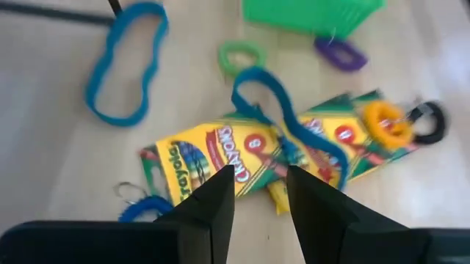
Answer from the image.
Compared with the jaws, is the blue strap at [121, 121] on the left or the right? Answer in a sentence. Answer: For alignment with the blue strap at [121, 121], the direction of travel is left.
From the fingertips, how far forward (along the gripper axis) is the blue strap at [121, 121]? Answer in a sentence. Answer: To be level with the blue strap at [121, 121], the gripper must still advance 4.4in.
